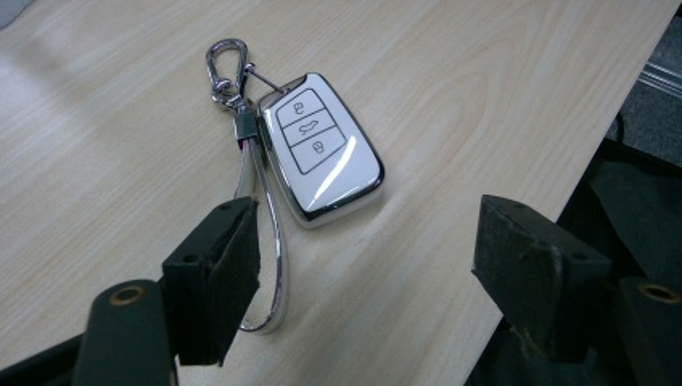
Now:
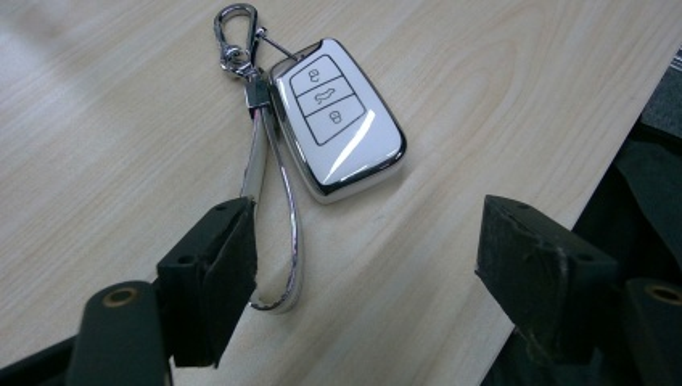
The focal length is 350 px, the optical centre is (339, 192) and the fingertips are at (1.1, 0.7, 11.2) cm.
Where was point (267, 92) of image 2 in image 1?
[255, 124]
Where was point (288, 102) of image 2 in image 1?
[275, 132]
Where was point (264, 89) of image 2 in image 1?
[252, 122]
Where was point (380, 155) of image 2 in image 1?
[360, 182]
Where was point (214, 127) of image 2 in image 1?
[205, 156]
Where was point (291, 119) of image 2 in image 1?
[277, 149]
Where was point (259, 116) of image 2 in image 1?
[247, 147]
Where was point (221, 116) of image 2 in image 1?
[211, 145]
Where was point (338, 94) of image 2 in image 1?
[321, 125]
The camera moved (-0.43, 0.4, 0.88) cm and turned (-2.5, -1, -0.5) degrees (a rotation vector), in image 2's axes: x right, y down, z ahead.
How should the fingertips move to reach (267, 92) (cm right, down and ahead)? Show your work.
Match in image 1: (255, 124)
Lens distortion: small
Corrected for the turn = (255, 124) rotated by (2.5, 1, 0.5) degrees = (261, 108)
Parallax in y = 108 - 92 = 16 px
Pixels from centre = 108 - 192 = -84 px
Depth = (focal length · move down - pixels from centre · move ahead) / parallax = (350 · 0.4 - (-84) · 0.88) / 16 = (140 - (-73.92)) / 16 = 213.92 / 16 = 13.4 cm
Right of the camera = (x - centre x) · depth / focal length = (267 - 339) · 13.4 / 350 = -2.8 cm
Down from the camera = (y - centre y) · depth / focal length = (92 - 192) · 13.4 / 350 = -3.8 cm
From the fingertips = (right, down, depth) - fingertips = (-2.8, -3.8, 13.4) - (1.1, 0.7, 11.2) = (-3.9, -4.5, 2.2) cm
Between the fingers? no
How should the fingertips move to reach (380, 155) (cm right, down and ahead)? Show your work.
Match in image 1: (360, 182)
Lens distortion: small
Corrected for the turn = (360, 182) rotated by (2.5, 1, 0.5) degrees = (366, 167)
Parallax in x = 366 - 380 = -14 px
Pixels from centre = 366 - 339 = 27 px
Depth = (focal length · move right - pixels from centre · move ahead) / parallax = (350 · (-0.43) - 27 · 0.88) / (-14) = (-150.5 - 23.76) / (-14) = -174.26 / (-14) = 12.4 cm
Right of the camera = (x - centre x) · depth / focal length = (380 - 339) · 12.4 / 350 = 1.5 cm
Down from the camera = (y - centre y) · depth / focal length = (155 - 192) · 12.4 / 350 = -1.3 cm
From the fingertips = (right, down, depth) - fingertips = (1.5, -1.3, 12.4) - (1.1, 0.7, 11.2) = (0.4, -2.0, 1.2) cm
Between the fingers? no
